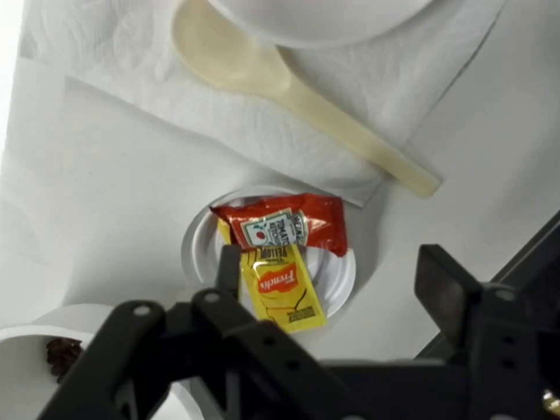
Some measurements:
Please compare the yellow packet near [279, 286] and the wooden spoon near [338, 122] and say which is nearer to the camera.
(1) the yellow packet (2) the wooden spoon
(2) the wooden spoon
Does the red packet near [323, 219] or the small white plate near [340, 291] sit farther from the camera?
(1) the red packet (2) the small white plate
(2) the small white plate
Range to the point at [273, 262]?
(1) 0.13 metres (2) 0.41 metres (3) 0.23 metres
(3) 0.23 metres
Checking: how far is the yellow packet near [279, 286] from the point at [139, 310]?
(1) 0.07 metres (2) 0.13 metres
(2) 0.13 metres
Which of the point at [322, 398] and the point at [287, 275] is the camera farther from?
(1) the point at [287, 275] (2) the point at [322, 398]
(1) the point at [287, 275]
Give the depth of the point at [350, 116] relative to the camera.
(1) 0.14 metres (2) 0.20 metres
(2) 0.20 metres
